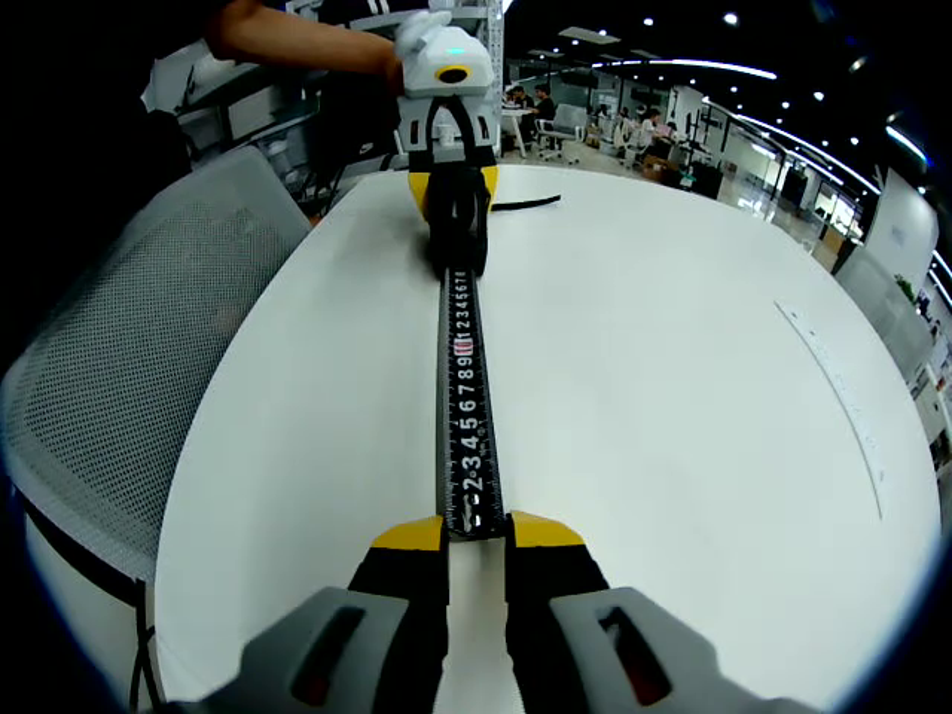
object width the tape measure - 0.9in
camera-to-tape measure distance - 4.4in
